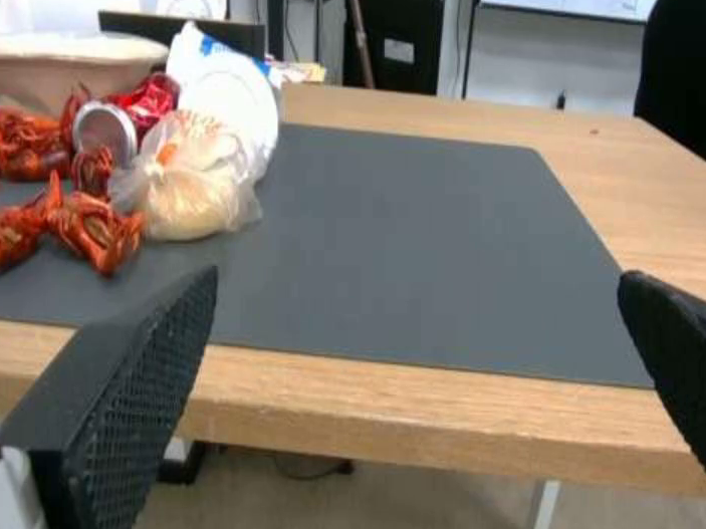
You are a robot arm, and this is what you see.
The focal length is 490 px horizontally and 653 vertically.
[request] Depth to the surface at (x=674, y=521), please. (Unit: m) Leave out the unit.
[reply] 1.128
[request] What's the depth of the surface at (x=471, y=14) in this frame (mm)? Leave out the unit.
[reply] 2429
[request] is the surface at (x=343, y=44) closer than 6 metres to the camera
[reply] yes
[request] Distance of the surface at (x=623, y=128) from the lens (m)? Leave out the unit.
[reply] 0.709
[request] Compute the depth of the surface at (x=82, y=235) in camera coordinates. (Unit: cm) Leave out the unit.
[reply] 32.3
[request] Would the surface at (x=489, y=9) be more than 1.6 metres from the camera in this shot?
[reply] yes
